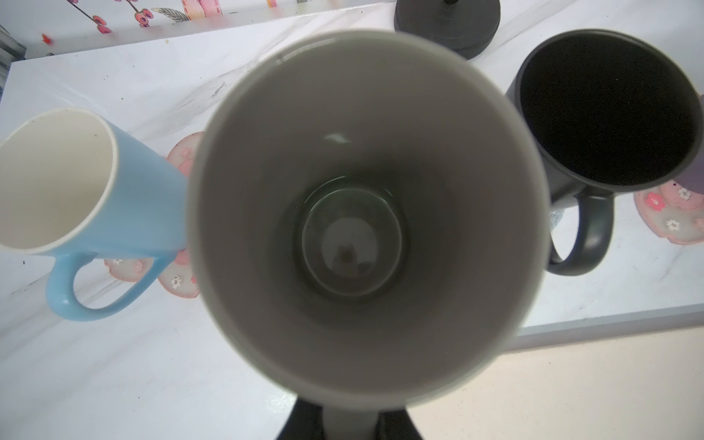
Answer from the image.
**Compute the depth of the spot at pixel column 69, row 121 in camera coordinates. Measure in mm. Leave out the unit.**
154

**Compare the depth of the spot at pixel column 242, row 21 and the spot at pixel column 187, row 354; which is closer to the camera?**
spot at pixel column 187, row 354

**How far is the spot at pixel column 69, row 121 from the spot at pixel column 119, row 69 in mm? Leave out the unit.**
201

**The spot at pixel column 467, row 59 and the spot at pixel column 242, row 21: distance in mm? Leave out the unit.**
283

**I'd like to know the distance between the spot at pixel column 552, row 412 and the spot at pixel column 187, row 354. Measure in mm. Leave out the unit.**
294

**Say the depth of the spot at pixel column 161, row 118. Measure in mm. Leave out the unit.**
273

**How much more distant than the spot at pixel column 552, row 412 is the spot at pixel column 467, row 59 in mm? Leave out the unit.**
79

